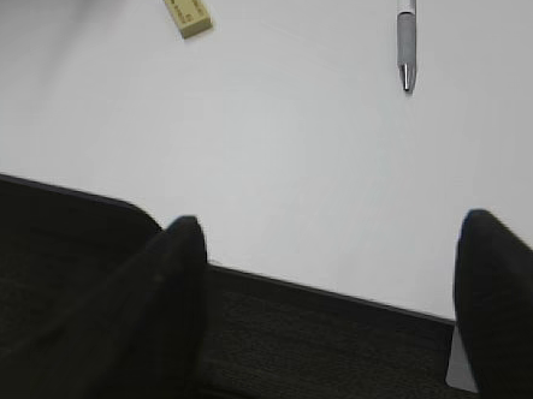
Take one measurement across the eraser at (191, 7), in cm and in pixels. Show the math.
Physical span ≈ 2.1 cm
Edge pixels: (173, 17), (202, 2)
Span in pixels = √((202 − 173)² + (17 − 2)²) = 33 px
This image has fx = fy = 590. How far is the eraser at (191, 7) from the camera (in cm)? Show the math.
Depth = focal length × physical span ÷ span in pixels = 590 × 2.1 ÷ 33 = 37.5 cm
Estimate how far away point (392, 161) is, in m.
0.351
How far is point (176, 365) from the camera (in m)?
0.100
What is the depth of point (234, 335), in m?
1.011
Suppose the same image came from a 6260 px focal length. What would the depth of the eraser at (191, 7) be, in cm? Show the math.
Depth = focal length × physical span ÷ span in pixels = 6260 × 2.1 ÷ 33 = 398.4 cm
